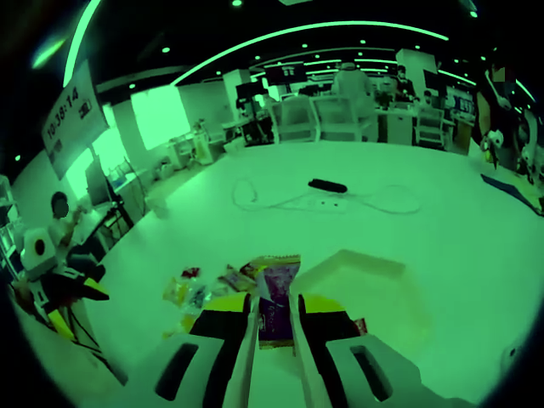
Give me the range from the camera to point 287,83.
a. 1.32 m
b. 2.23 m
b. 2.23 m
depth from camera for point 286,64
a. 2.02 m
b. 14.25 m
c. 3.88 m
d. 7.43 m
a. 2.02 m
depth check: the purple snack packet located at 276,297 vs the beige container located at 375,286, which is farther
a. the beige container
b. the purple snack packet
a. the beige container
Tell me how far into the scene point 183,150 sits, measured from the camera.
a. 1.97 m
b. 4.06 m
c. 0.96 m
b. 4.06 m
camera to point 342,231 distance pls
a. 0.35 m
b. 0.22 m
a. 0.35 m
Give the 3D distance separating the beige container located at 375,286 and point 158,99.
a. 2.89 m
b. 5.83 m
b. 5.83 m
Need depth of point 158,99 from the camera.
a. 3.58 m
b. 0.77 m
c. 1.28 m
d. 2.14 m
a. 3.58 m
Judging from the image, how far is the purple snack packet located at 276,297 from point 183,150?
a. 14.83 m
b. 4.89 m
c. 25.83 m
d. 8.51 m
b. 4.89 m
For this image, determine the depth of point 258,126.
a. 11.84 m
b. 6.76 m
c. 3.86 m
c. 3.86 m
